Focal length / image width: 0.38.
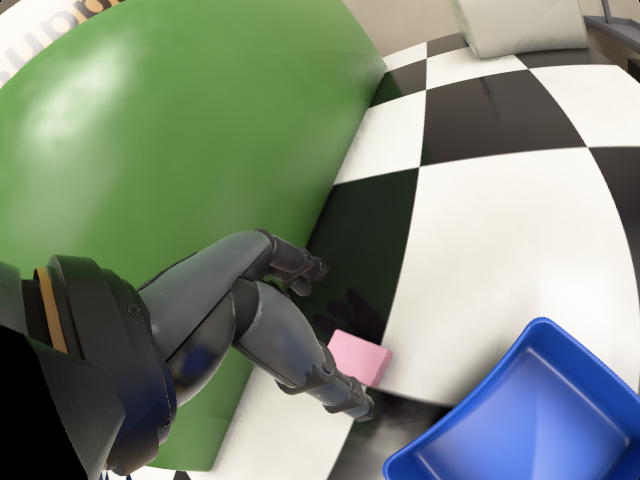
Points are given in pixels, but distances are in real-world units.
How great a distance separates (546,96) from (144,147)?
18.34 inches

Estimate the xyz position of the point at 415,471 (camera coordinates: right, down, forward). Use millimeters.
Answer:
(56, 135, 85)

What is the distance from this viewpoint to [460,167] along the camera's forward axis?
0.714 feet

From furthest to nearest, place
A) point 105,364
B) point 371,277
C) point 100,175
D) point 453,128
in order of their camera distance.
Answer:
1. point 453,128
2. point 371,277
3. point 100,175
4. point 105,364

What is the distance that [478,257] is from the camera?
6.26 inches

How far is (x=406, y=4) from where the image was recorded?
870 mm

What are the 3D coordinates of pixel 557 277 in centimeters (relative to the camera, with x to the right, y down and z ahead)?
(16.6, 2.6, 10.8)

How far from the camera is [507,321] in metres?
0.120

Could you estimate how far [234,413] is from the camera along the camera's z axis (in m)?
0.201

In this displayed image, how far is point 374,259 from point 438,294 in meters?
0.074

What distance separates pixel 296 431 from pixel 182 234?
0.196m

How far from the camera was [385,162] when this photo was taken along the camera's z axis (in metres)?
0.301

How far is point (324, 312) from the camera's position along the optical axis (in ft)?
0.729

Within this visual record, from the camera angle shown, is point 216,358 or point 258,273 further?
point 258,273

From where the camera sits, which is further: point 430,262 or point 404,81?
point 404,81

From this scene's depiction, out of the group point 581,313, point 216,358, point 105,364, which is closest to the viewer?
point 105,364

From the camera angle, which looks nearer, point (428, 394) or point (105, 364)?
point (105, 364)

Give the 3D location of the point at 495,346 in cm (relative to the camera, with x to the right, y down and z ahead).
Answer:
(11.5, 6.9, 11.7)

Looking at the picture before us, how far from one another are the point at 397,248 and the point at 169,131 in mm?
235

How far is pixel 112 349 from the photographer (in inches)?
1.24

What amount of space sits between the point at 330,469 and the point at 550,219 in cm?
25.9

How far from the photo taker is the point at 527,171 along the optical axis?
0.161m

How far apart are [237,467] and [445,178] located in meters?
0.374
